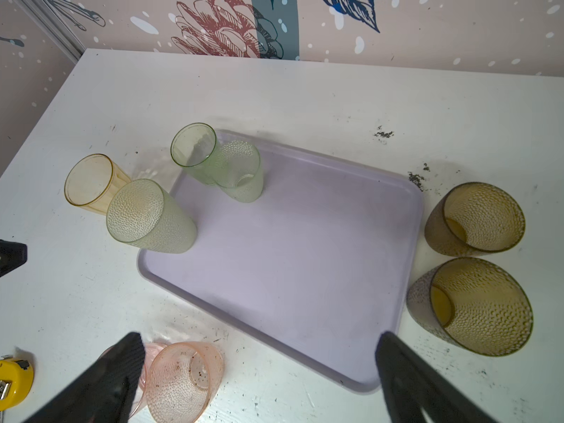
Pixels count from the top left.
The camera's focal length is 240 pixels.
ok so point x=512, y=194 and point x=165, y=381, which one is further away from the camera in this shot -> point x=512, y=194
For this image, is point x=228, y=248 less than 20 inches away from the camera? Return a boolean. -> true
Which is nearer to us in this shot, point x=112, y=351 or point x=445, y=92? -> point x=112, y=351
How far into the scene is point x=382, y=369, counting from the camera? -> 3.7 inches
How much distance separates the camera from point x=142, y=188? -> 11.4 inches
Could you work out the distance between point x=445, y=92 and point x=228, y=248? -> 16.8 inches
